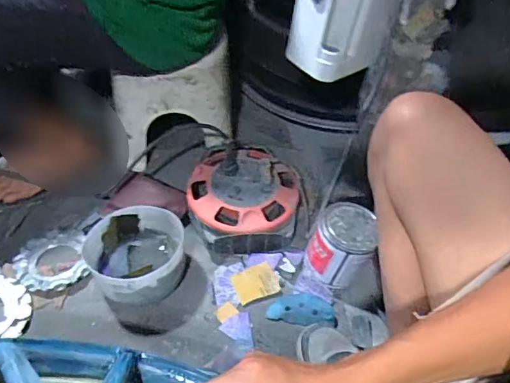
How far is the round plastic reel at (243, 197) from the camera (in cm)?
84.3
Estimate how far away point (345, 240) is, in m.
0.743
